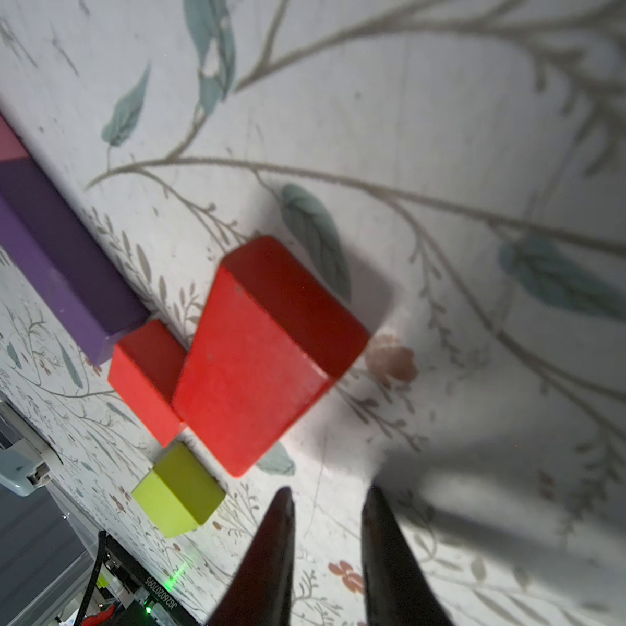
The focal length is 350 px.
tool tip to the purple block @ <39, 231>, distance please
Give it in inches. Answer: About 4.5 inches.
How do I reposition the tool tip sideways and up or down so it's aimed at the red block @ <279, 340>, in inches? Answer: 0.4 inches to the left; 2.2 inches up.
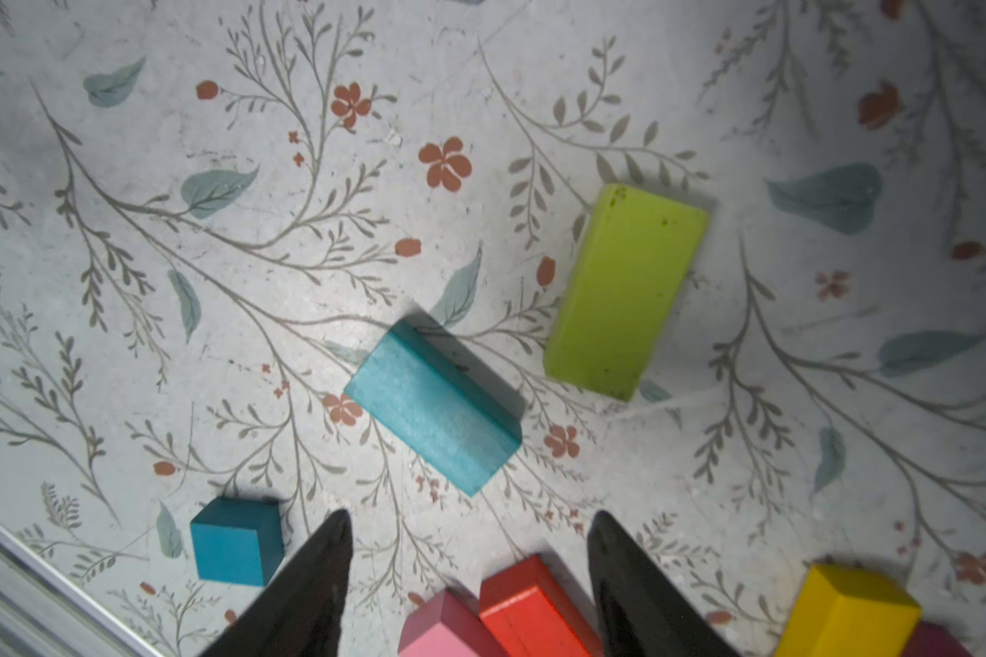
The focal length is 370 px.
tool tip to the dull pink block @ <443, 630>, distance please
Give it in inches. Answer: About 3.6 inches.
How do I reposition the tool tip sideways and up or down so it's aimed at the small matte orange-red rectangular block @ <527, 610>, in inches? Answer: 0.8 inches to the right; 2.9 inches down.
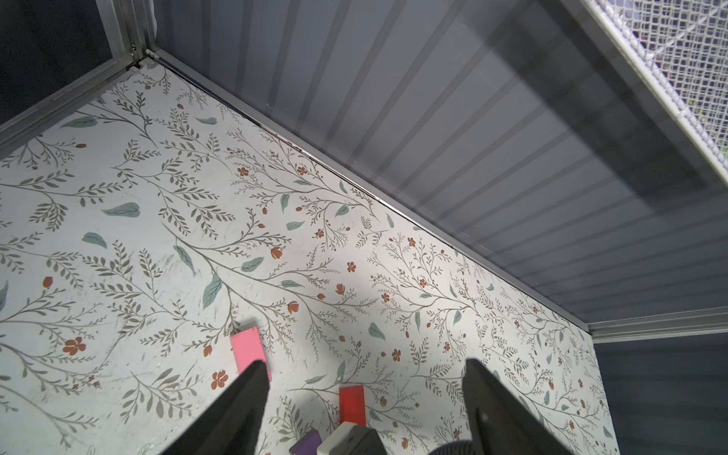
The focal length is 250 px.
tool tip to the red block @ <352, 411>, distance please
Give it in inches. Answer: About 10.5 inches.
